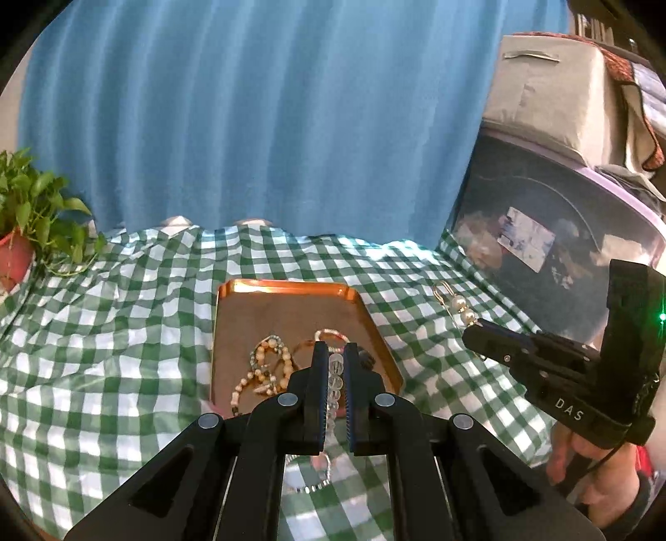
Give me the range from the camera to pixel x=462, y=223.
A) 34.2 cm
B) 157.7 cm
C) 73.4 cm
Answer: C) 73.4 cm
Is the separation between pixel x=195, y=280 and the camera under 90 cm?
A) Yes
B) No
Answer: A) Yes
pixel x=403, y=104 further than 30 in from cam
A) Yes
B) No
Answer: B) No
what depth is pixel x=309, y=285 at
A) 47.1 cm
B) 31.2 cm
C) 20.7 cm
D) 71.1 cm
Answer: A) 47.1 cm
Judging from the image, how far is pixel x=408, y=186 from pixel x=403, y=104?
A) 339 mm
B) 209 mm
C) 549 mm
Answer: B) 209 mm
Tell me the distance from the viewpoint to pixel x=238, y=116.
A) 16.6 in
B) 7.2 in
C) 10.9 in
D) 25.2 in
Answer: A) 16.6 in
